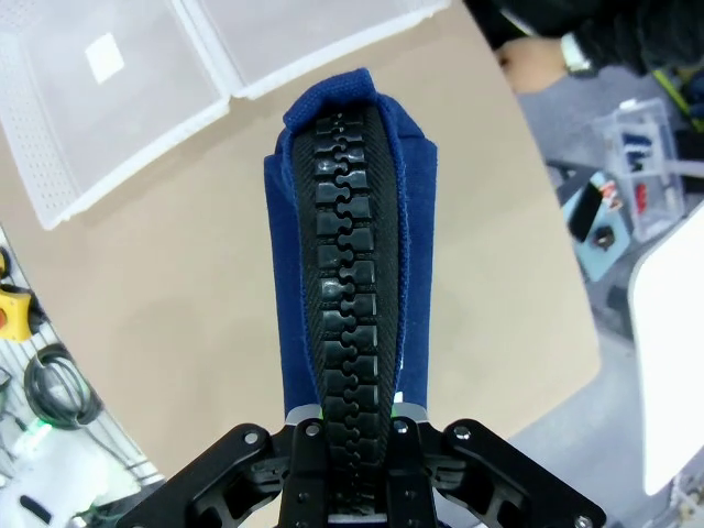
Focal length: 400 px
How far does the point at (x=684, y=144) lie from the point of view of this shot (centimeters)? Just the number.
132.0
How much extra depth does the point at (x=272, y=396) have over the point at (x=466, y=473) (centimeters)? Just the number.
32.5
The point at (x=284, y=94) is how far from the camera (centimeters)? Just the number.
36.7
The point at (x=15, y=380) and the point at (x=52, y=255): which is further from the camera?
point at (x=15, y=380)
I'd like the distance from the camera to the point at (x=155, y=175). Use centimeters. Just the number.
36.7
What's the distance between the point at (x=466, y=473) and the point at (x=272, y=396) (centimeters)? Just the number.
35.8
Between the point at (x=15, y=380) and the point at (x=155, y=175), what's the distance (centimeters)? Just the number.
51.6
